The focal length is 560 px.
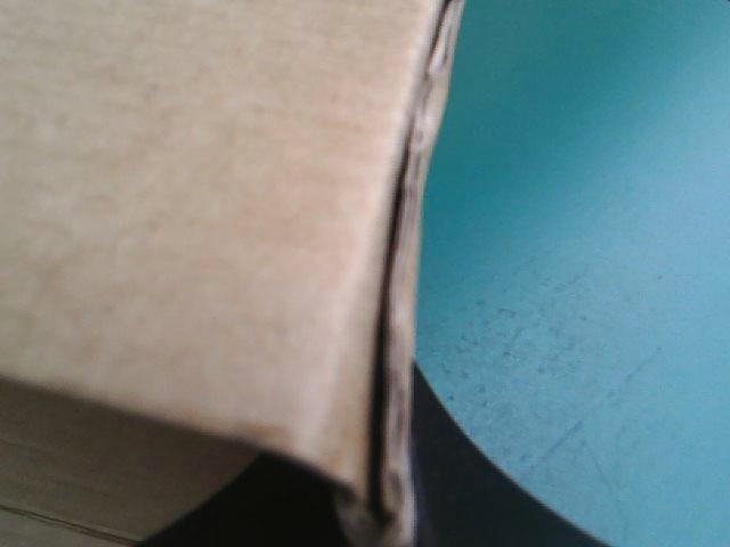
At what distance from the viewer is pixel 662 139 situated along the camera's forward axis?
31.4cm

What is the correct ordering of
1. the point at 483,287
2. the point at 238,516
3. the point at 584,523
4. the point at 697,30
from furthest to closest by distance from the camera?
the point at 697,30 → the point at 483,287 → the point at 584,523 → the point at 238,516

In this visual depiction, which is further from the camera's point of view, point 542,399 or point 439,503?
point 542,399

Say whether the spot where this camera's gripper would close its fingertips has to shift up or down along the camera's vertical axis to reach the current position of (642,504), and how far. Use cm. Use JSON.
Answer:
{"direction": "down", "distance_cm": 6.4}

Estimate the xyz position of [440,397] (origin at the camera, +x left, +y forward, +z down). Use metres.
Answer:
(-0.032, 0.230, 0.061)

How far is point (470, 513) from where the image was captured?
0.217 ft

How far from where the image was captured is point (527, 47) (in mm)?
351

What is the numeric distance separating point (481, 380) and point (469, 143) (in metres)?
0.13

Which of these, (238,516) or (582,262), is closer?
(238,516)

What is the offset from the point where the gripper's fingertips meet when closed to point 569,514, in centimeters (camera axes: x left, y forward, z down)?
(-7.5, 8.7, 6.6)

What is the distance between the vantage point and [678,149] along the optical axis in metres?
0.31

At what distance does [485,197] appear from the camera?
11.29 inches

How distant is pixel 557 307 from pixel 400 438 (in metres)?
0.19

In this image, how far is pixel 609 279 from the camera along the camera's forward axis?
0.865 feet

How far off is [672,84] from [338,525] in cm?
35.5

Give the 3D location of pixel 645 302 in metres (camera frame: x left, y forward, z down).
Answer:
(-0.128, 0.259, 0.025)

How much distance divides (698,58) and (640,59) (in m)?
0.04

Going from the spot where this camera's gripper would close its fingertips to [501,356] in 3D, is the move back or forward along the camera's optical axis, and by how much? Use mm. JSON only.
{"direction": "forward", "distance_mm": 118}

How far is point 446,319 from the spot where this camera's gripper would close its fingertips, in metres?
0.13

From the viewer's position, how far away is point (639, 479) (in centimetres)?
21.7

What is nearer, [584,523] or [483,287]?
[584,523]

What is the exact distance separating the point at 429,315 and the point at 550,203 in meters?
0.09

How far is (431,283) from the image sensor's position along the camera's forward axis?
25.9cm

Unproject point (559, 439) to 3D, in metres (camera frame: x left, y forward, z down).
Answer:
(-0.077, 0.224, 0.076)

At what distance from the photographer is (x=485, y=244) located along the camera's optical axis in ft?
0.89

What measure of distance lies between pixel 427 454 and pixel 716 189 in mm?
284

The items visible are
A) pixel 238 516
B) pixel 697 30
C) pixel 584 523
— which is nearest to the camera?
pixel 238 516
